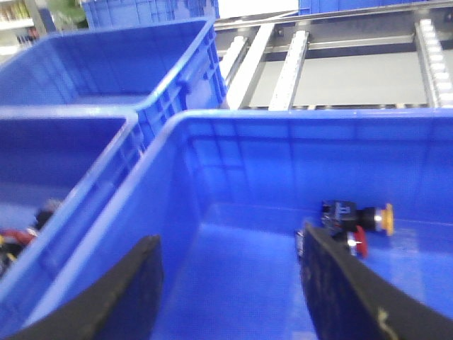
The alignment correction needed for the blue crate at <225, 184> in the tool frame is 0.004 m to the left and 0.131 m down.
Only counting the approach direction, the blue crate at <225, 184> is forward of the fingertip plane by 0.349 m.
